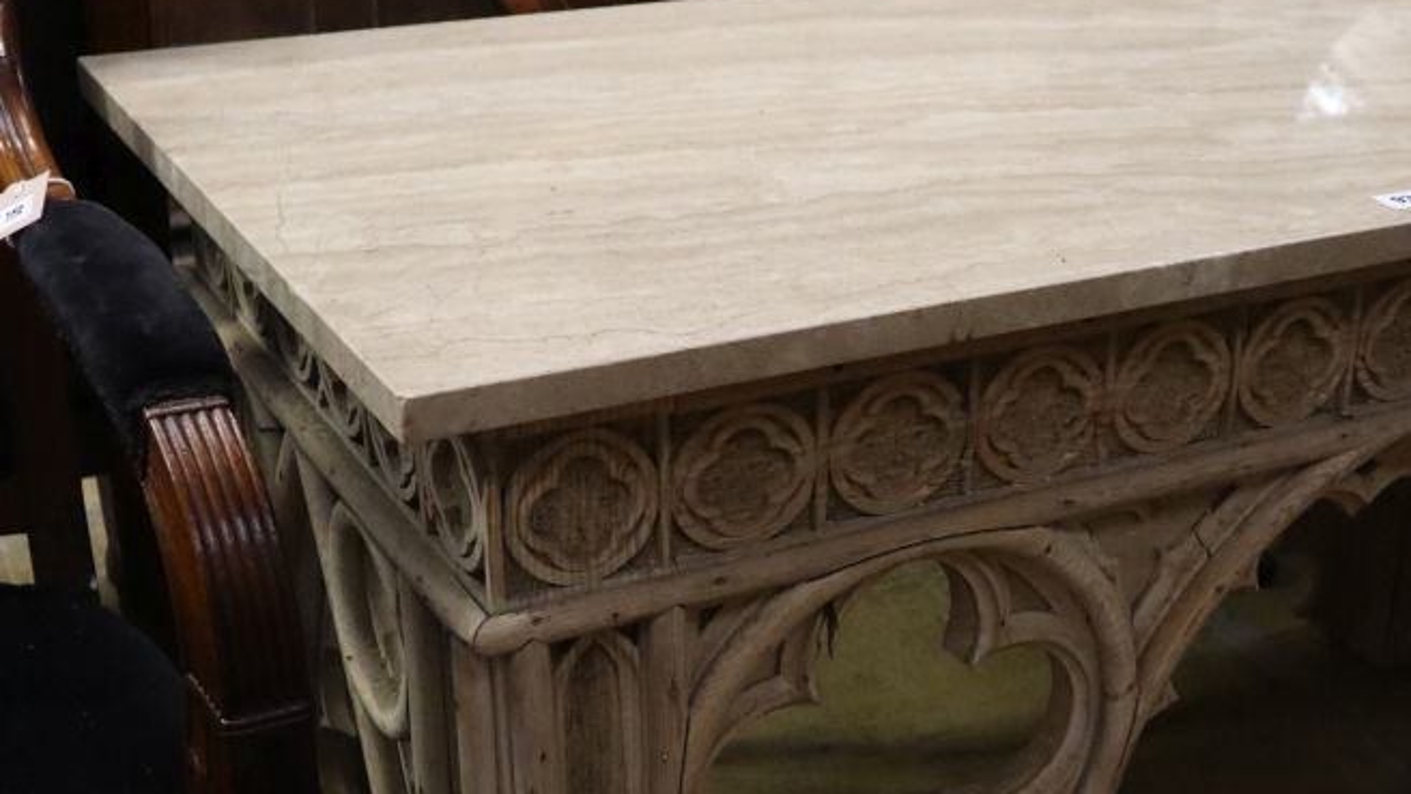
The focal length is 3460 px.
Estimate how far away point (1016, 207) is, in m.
2.309
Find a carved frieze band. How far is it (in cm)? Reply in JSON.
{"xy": [1117, 392], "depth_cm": 231.4}
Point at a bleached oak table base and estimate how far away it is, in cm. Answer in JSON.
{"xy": [1063, 554], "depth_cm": 233.9}
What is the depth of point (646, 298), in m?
2.135
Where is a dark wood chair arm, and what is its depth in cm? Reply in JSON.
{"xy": [233, 644], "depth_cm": 200.5}
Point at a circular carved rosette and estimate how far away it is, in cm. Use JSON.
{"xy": [581, 506], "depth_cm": 211.3}
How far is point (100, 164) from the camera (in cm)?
262.3
